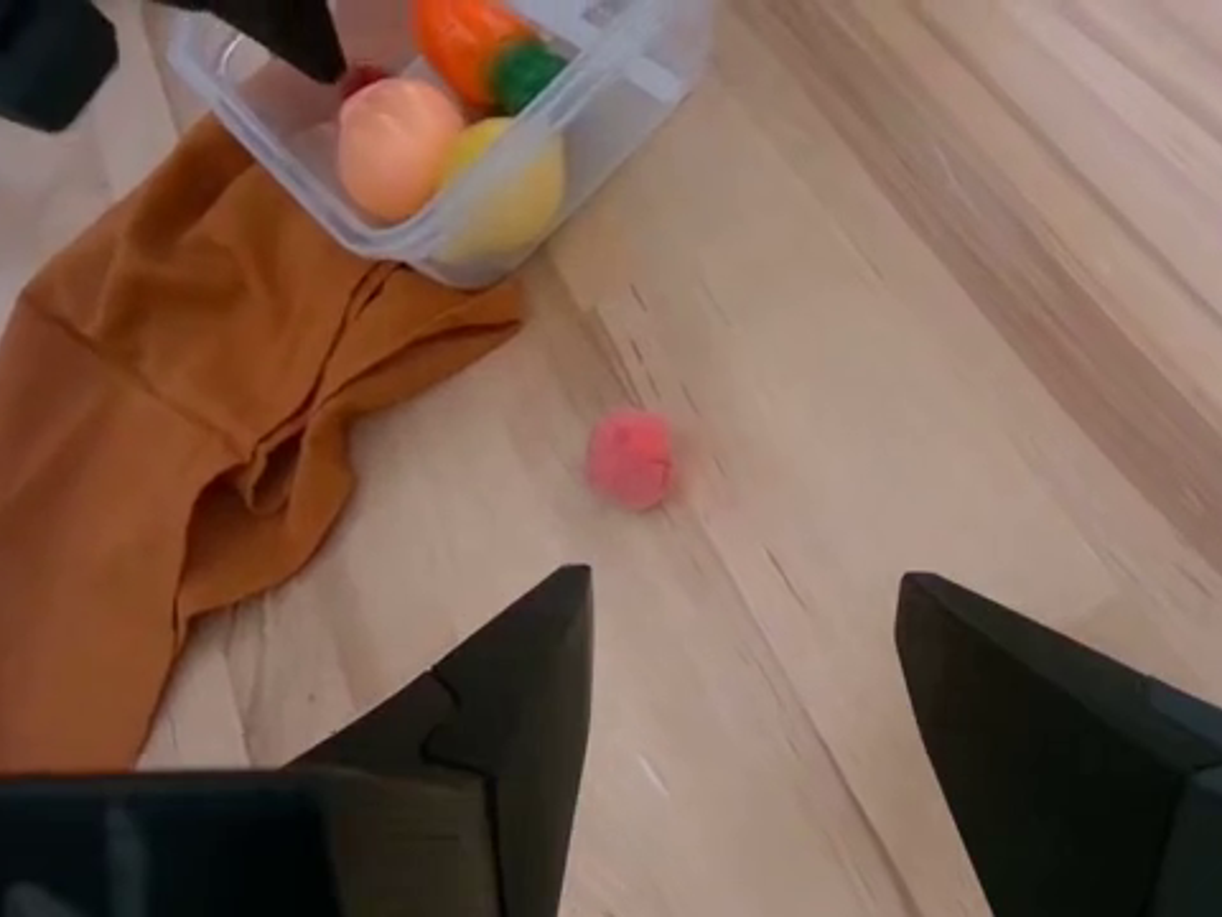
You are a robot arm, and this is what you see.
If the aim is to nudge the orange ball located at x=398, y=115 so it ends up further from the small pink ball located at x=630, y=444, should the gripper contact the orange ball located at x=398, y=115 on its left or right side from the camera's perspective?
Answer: right
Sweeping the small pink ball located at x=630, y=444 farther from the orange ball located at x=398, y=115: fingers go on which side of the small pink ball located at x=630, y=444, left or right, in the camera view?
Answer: left
